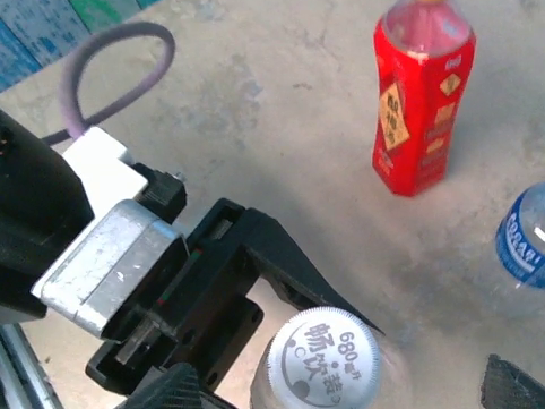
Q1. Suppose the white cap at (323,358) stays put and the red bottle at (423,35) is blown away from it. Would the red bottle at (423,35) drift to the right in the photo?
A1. yes

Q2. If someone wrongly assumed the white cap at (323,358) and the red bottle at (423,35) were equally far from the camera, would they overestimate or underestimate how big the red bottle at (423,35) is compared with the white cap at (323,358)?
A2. underestimate

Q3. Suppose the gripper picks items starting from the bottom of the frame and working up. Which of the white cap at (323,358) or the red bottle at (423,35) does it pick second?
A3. the red bottle

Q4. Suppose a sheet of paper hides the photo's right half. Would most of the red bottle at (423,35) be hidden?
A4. yes

